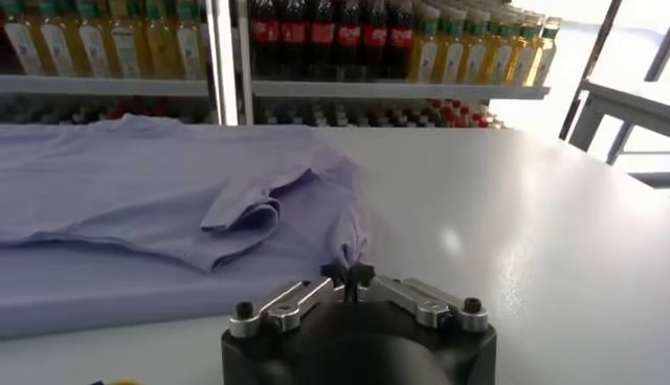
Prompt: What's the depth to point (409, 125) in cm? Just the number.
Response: 111.6

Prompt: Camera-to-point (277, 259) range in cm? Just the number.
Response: 25.4

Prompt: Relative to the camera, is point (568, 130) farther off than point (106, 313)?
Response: yes

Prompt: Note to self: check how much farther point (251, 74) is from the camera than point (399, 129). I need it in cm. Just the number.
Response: 41.0

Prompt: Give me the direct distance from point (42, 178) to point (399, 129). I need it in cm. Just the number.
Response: 38.0

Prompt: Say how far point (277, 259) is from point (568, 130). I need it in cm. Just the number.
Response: 107.1

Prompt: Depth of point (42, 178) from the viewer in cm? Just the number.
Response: 29.8

